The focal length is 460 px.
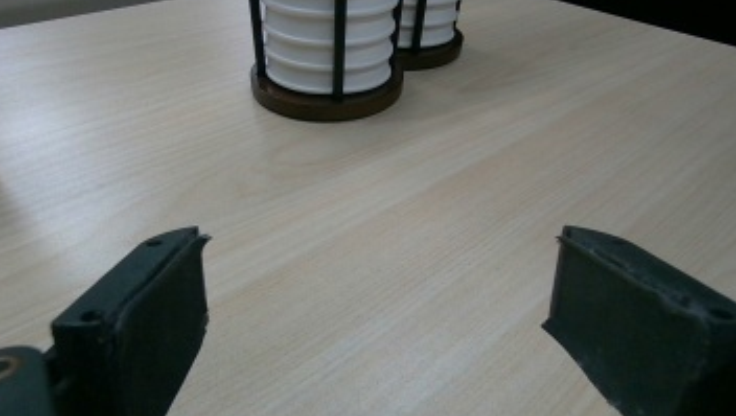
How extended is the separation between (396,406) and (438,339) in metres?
0.031

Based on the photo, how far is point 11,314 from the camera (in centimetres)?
16.4

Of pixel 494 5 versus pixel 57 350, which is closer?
pixel 57 350

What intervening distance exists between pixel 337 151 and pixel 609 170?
154 mm

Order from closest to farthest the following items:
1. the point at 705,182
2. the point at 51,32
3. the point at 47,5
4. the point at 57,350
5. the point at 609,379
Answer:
the point at 57,350
the point at 609,379
the point at 705,182
the point at 51,32
the point at 47,5

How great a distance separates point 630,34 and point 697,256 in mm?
304

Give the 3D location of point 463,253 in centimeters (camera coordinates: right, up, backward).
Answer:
(4.2, -2.1, -20.5)

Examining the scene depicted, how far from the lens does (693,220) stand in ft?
0.762

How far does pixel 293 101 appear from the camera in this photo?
0.927ft

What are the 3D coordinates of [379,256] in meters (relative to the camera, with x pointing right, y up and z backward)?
(0.005, -0.021, -0.201)

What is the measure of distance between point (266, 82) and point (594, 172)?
0.206 meters

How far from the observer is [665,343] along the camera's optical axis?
7.0 centimetres

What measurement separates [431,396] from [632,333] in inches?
3.47

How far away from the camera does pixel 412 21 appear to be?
339 mm

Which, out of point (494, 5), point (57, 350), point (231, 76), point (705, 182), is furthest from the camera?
point (494, 5)

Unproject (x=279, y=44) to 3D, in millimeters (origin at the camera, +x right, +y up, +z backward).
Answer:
(-55, 100, -277)

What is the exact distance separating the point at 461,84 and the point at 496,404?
0.809 feet

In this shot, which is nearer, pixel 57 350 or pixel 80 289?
pixel 57 350

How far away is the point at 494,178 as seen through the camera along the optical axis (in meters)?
0.251

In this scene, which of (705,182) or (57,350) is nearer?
(57,350)

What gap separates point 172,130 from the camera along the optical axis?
0.898ft

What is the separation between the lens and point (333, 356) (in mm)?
160

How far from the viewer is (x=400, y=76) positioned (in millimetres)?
317
